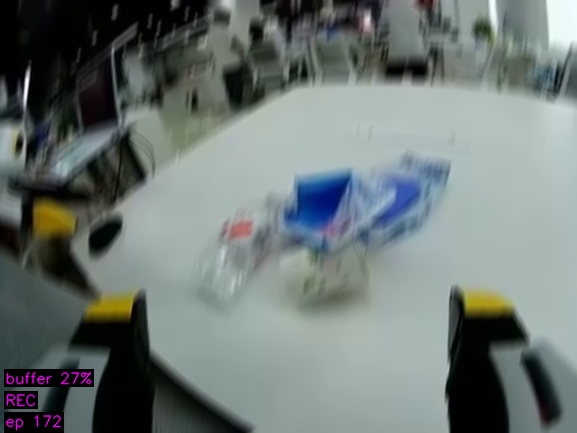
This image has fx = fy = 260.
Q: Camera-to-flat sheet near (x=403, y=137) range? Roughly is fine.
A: 522mm
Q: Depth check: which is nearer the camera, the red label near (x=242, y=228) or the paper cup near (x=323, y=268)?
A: the paper cup
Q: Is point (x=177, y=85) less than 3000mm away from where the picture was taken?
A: no
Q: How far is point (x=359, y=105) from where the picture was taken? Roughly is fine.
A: 739mm
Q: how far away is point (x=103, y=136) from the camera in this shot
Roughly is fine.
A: 625mm
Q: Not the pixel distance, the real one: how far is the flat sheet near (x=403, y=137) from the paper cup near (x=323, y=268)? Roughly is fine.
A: 418mm
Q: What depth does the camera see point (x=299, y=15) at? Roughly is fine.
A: 2763mm
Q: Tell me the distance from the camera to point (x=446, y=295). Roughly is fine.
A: 236mm
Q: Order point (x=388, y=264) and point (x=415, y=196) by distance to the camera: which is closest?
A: point (x=388, y=264)
